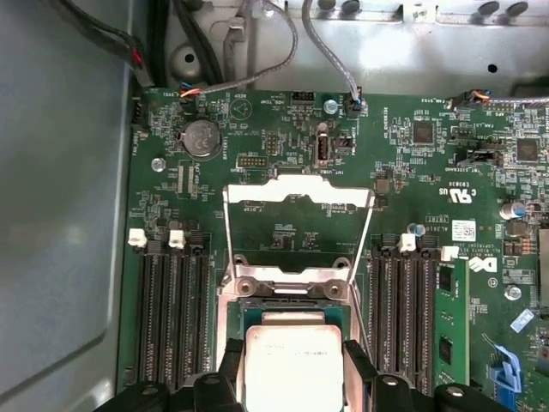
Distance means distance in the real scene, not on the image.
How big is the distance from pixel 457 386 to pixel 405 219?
0.097m

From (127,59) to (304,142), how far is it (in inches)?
3.84

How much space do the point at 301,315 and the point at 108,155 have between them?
0.124 metres

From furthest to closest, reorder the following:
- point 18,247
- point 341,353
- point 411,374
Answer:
point 411,374 > point 341,353 > point 18,247

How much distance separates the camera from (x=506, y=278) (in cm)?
18.2

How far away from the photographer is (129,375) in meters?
0.179

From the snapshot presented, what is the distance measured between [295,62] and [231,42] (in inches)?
1.66

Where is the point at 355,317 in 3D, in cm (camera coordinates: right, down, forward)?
(4.3, 5.7, 18.0)

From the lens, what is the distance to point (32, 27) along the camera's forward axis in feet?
0.374

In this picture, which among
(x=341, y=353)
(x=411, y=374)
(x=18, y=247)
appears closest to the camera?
(x=18, y=247)

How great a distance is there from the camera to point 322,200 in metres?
0.139

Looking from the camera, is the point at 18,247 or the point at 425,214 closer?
the point at 18,247

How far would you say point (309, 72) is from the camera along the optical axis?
8.08 inches

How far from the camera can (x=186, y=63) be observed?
20.6 cm

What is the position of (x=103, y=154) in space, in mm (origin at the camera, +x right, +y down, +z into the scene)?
(-84, -27, 165)

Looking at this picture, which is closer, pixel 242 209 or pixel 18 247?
pixel 18 247

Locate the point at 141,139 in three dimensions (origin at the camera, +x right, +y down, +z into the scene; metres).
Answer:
(-0.075, -0.040, 0.190)

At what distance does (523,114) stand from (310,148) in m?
0.122

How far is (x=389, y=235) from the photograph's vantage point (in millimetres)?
164

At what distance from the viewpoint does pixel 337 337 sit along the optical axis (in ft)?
0.487

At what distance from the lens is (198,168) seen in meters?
0.188

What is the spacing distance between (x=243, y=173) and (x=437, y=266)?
4.49 inches

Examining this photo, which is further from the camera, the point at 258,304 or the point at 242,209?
the point at 242,209
